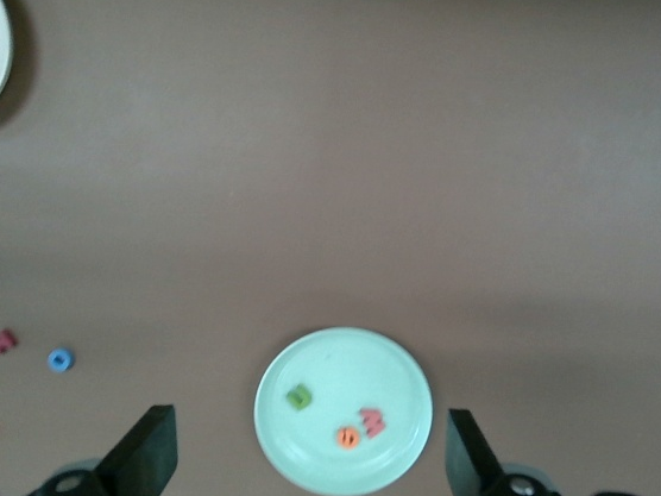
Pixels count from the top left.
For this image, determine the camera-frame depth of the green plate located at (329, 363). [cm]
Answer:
about 52.3 cm
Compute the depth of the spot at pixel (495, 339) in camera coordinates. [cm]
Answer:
about 51.6 cm
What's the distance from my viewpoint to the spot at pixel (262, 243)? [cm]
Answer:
about 51.7 cm
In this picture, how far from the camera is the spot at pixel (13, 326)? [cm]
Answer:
about 54.3 cm
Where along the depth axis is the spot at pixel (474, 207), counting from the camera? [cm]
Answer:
about 50.2 cm
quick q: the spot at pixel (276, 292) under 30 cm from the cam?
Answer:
no
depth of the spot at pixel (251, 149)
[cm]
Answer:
about 50.7 cm
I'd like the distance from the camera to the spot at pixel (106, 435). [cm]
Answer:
about 55.2 cm
